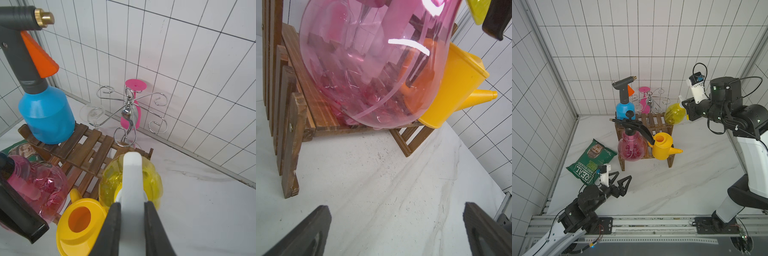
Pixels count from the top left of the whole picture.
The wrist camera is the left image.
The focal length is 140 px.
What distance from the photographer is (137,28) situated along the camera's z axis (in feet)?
1.533

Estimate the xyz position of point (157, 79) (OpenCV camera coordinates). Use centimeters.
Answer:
(11.3, -17.1, 53.7)

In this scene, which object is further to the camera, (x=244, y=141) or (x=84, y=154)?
(x=244, y=141)

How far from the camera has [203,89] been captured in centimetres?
46.0

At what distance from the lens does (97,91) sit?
2.523 feet

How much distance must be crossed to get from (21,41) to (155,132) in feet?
1.989

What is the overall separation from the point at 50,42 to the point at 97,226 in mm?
771

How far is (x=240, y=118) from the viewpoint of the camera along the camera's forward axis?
17.66 inches

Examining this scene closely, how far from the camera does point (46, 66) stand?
250 millimetres

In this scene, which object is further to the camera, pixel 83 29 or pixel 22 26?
pixel 83 29

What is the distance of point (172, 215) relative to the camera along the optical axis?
0.526 meters

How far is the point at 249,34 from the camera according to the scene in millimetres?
322

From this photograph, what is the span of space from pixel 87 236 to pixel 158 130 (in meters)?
0.530

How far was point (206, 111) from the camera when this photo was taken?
0.503 metres

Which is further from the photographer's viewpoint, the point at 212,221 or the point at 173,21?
the point at 212,221

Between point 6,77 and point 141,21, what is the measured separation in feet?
2.124

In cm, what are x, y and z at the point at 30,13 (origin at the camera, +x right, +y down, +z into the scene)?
(-12.6, -13.9, 19.0)

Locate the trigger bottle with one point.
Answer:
[107, 186]
